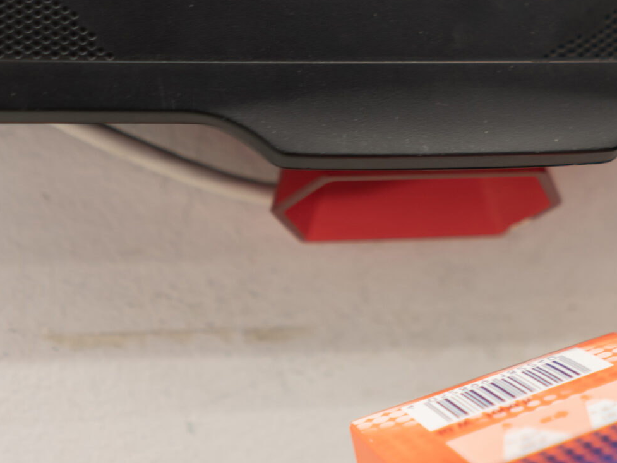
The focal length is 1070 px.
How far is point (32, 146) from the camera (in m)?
0.306
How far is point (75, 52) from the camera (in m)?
0.245
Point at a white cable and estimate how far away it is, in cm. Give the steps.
Location: (167, 163)
Endpoints: (51, 124), (271, 200)
Apparent span = √((271 - 51)² + (200 - 124)²) = 233 px
True span ≈ 6.5 cm
Distance from the camera = focal length · true span / apparent span = 1070 · 6.5 / 233 = 29.8 cm
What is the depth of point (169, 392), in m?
0.308
